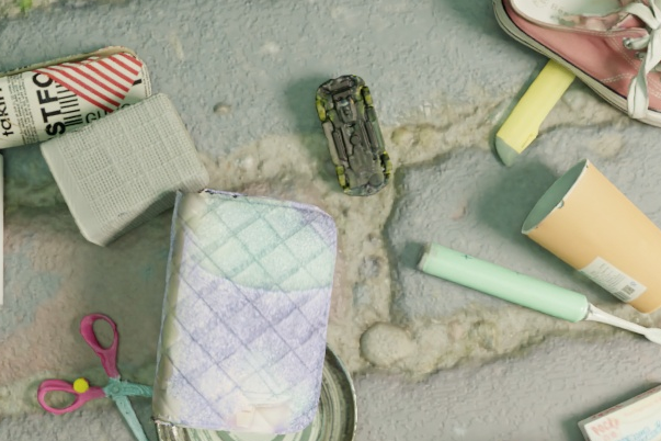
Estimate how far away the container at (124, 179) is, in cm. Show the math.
Edges: (62, 198), (190, 137)
Physical size ≈ 12.1 cm
Size in pixels = √((190 − 62)² + (198 − 137)²) = 142 px
Focal length ≈ 1010 px
Depth = focal length × physical size / size in pixels = 1010 × 12.1 / 142 = 86.1 cm
